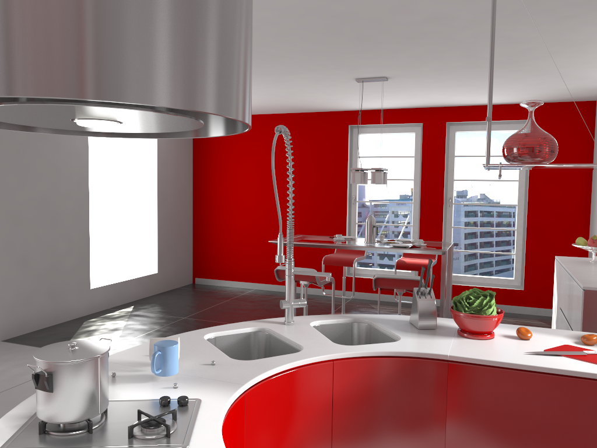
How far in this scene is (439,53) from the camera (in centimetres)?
409

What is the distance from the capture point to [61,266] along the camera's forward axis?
5.69 metres

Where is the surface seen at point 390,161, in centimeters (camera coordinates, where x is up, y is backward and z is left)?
(86, -708, -126)

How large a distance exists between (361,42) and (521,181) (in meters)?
3.64

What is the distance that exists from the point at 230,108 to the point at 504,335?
1863 millimetres

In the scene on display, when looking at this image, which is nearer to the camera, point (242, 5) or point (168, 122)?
point (242, 5)

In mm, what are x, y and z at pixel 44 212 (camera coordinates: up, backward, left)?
(126, -5447, 2675)

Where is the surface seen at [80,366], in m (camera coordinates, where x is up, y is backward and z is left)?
(-0.36, -1.31, 0.55)

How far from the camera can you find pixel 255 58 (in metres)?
4.32

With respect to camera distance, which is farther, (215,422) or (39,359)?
(215,422)

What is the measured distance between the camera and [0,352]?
4.68 meters

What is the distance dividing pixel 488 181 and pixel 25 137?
5.39 meters

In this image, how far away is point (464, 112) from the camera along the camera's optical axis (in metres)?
6.58

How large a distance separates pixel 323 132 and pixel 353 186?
2.85ft

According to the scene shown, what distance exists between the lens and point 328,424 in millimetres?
2028

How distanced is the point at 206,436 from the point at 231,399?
0.25 metres

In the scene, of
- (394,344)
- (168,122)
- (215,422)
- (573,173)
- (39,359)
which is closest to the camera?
(168,122)

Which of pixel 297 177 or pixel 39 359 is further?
pixel 297 177

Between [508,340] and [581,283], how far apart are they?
182 cm

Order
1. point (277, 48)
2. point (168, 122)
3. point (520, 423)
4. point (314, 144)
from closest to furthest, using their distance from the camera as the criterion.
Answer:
point (168, 122)
point (520, 423)
point (277, 48)
point (314, 144)

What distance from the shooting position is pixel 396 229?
7.10m

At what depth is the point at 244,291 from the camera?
298 inches

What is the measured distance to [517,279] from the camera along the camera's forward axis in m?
6.57
